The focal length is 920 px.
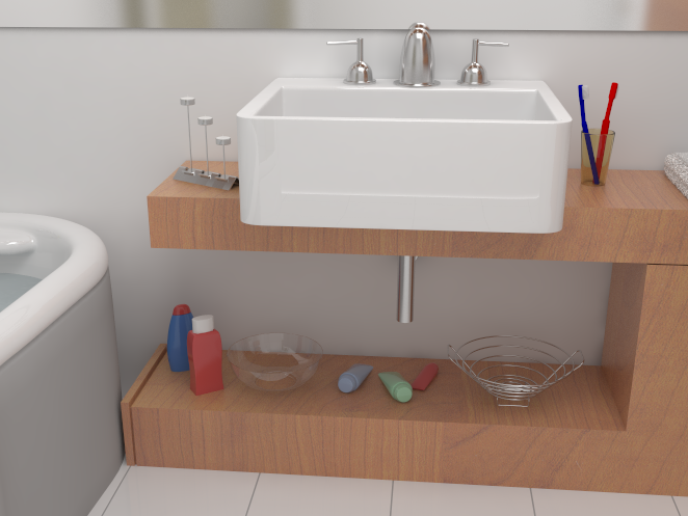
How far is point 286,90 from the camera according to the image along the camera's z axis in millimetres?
2190

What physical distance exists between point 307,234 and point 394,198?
1.01ft

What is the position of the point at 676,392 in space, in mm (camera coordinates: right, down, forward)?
(759, 309, 2110)

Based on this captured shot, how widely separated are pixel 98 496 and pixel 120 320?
22.7 inches

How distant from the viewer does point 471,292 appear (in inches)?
96.7

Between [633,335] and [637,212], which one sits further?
[633,335]

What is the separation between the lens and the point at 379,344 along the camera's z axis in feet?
8.31

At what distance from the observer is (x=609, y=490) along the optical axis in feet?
7.25

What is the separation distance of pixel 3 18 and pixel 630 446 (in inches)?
73.2

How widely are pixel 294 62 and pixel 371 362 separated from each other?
82 cm

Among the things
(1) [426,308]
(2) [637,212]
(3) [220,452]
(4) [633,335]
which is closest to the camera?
(2) [637,212]

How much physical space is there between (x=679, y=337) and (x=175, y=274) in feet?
4.27

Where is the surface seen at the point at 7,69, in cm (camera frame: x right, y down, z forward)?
(-86, -49, 238)

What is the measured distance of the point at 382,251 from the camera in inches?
81.3

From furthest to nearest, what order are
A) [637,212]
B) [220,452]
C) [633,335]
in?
[220,452] → [633,335] → [637,212]

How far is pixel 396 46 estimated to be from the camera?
2269 millimetres

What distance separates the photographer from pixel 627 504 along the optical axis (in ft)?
7.11

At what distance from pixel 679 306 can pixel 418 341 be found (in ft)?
2.38

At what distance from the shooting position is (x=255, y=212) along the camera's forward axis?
1.86m

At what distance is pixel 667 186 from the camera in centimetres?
216

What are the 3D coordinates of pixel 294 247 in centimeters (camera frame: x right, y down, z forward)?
(-11, -2, 208)

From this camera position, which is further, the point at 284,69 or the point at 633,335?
the point at 284,69

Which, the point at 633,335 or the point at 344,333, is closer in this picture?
the point at 633,335
